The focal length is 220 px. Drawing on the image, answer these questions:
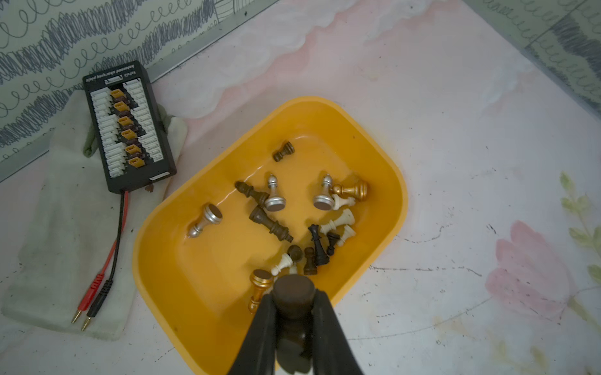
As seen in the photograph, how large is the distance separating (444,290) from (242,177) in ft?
0.88

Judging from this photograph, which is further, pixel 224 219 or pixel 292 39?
pixel 292 39

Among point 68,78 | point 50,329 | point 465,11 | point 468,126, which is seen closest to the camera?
point 50,329

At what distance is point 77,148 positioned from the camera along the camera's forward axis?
0.812 feet

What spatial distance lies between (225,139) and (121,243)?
6.33 inches

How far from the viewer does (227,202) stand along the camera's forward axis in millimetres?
258

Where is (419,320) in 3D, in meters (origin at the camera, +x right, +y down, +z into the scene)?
(0.135, 0.141, 0.253)

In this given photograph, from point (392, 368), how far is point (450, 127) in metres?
0.29

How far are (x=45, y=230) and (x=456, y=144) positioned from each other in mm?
506

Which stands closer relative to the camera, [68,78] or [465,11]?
[68,78]

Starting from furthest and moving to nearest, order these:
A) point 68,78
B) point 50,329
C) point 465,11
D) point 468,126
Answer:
point 465,11
point 468,126
point 68,78
point 50,329

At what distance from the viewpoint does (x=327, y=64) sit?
0.32 meters

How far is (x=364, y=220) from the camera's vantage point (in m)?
0.27

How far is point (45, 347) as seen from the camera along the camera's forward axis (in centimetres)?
21.8

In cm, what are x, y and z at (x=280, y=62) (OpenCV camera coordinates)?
(-2.9, -17.0, 31.2)

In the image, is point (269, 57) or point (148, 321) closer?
point (148, 321)

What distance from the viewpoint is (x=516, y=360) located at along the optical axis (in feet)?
0.83

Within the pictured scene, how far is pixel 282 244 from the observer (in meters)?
0.26

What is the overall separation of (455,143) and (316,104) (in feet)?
0.69

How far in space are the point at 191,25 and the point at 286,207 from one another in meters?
0.28

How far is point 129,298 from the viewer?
229 millimetres

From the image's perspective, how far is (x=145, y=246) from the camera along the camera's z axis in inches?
7.47

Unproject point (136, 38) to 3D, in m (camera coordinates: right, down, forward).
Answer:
(-0.210, -0.180, 0.268)
